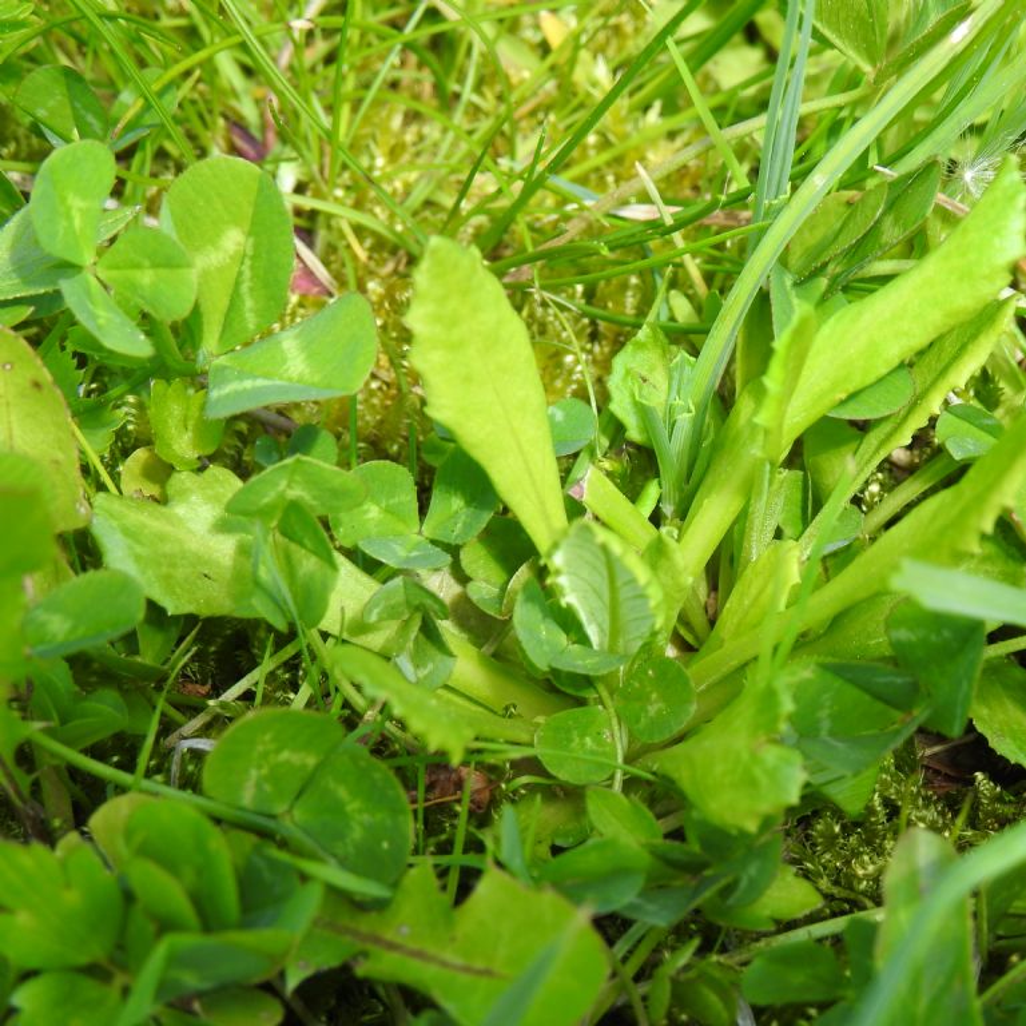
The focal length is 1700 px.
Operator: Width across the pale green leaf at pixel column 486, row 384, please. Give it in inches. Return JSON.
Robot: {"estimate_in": 0.5}
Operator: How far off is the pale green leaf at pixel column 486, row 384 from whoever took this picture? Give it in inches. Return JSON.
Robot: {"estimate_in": 7.3}
